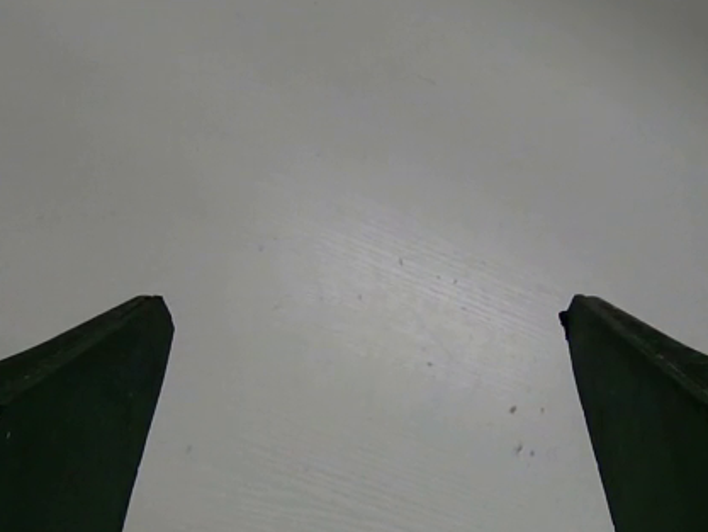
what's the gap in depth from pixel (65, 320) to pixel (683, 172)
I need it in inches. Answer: 7.2
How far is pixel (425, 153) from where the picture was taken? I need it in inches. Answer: 19.3
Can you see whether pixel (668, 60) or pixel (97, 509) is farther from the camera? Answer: pixel (668, 60)
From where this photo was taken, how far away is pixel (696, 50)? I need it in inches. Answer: 24.3
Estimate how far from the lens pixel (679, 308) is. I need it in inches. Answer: 21.1
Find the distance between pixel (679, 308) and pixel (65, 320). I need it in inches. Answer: 18.1
